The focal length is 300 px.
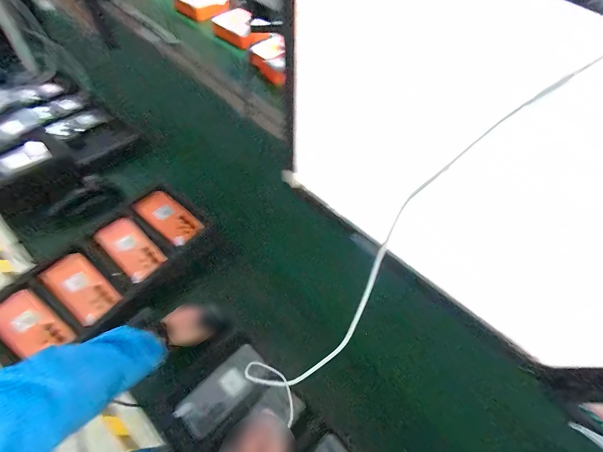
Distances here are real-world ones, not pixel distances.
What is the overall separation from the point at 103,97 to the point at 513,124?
1150 mm

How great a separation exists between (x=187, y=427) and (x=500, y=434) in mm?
553

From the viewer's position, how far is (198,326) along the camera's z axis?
2.033 feet

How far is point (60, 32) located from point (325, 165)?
1.016 m

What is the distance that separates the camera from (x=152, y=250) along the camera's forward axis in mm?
723

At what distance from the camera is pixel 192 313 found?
2.103ft

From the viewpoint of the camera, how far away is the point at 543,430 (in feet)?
1.663

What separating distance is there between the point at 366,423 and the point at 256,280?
1.201 feet

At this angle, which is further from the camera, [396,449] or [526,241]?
[396,449]

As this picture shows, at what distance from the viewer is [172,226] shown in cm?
76.3

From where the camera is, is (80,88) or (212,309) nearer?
(212,309)

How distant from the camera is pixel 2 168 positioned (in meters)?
0.777

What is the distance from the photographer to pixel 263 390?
58.9 centimetres

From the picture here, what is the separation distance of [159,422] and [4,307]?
15.50 inches

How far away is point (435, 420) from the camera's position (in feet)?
1.812

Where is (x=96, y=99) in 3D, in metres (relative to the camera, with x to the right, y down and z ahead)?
(-0.666, -0.410, 0.984)

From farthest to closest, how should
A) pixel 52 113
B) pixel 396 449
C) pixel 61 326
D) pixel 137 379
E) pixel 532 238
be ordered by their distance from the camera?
pixel 52 113, pixel 61 326, pixel 396 449, pixel 137 379, pixel 532 238

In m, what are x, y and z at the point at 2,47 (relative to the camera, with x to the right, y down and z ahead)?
(-1.040, -0.621, 1.055)

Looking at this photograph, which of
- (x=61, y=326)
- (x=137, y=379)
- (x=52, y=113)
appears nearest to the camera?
(x=137, y=379)

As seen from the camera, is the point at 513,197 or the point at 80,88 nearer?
the point at 513,197

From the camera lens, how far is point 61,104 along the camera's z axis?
0.976 metres

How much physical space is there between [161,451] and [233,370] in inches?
6.61

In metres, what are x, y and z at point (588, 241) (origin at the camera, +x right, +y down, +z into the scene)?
(0.253, 0.013, 0.267)
